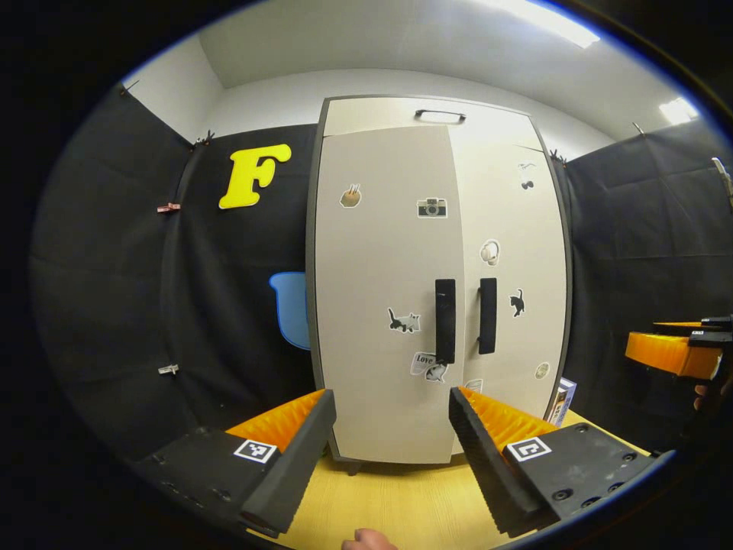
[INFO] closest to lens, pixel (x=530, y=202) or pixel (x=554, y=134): Pixel (x=530, y=202).
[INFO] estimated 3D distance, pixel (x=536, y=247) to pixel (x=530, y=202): 10 cm.
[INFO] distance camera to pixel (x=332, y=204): 37 cm.
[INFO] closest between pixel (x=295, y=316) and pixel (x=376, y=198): Pixel (x=376, y=198).
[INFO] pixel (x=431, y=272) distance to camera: 33 cm.
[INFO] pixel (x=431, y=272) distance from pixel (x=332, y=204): 19 cm.
